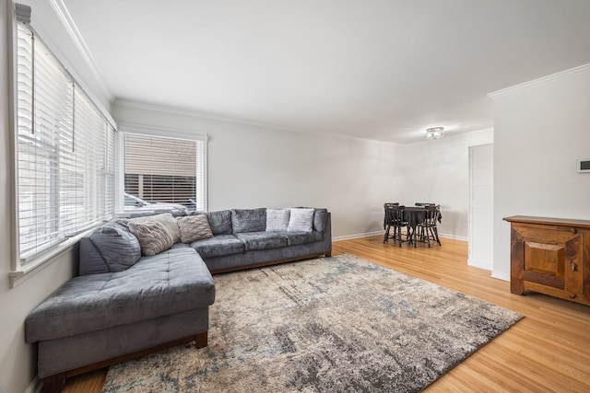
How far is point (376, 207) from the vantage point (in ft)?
20.9

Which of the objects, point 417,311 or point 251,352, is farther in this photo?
point 417,311

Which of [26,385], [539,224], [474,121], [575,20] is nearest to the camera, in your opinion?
[26,385]

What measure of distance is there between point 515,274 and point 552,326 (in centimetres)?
74

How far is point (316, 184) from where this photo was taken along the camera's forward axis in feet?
17.8

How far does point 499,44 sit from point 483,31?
1.11 feet

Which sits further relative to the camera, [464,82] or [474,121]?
[474,121]

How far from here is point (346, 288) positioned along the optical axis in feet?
9.37

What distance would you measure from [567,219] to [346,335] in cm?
283

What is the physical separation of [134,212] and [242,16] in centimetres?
319

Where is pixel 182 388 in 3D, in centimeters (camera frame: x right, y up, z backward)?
(-66, -114, -142)

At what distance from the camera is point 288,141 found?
505 centimetres

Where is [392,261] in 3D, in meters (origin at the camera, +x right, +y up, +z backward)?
(1.61, -1.08, -3.95)

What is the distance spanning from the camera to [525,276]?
2.66 metres

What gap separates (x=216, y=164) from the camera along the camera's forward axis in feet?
14.0

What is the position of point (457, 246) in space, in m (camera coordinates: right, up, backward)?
(3.43, -1.05, -5.04)

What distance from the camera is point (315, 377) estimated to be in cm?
150

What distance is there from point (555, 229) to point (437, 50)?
2.20 meters

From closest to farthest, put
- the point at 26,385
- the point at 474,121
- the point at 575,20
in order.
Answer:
the point at 26,385
the point at 575,20
the point at 474,121

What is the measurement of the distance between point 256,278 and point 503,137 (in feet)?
12.5

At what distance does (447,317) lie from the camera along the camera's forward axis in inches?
86.5

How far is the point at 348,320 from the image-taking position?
7.06ft
